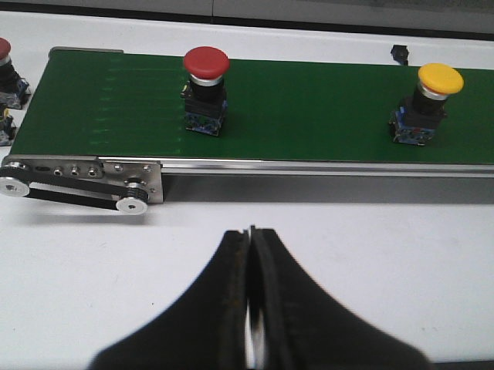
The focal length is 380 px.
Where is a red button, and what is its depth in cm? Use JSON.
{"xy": [204, 62], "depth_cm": 30.8}
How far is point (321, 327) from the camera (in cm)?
6.7
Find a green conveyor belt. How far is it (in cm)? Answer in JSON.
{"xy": [112, 104], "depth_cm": 37.4}
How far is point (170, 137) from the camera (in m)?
0.35
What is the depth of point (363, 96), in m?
0.42
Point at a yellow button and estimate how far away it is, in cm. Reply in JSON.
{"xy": [438, 77], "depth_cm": 32.9}
